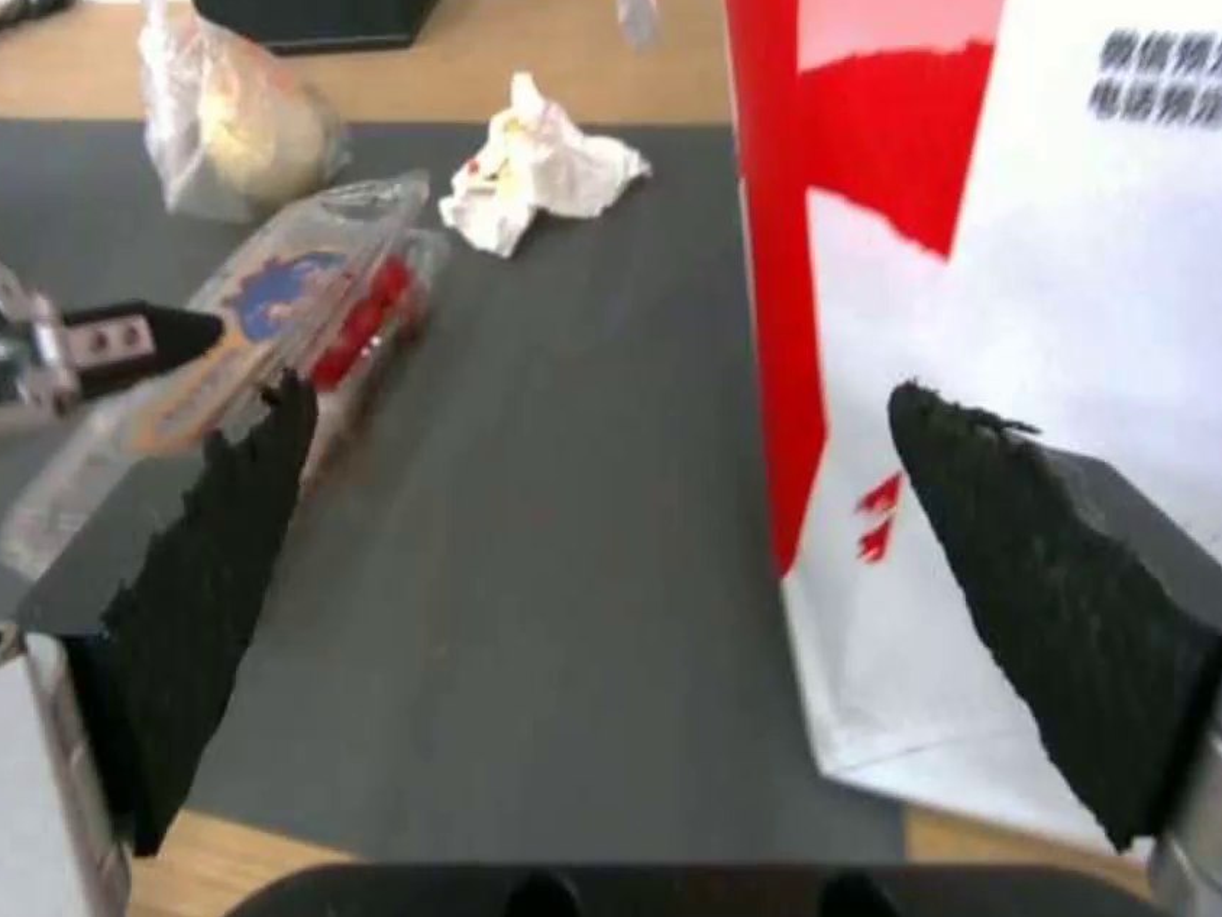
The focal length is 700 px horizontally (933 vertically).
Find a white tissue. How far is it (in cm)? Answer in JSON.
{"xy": [536, 162], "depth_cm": 42.7}
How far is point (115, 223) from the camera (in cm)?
48.3
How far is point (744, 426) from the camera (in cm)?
31.8
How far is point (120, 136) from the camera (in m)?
0.57
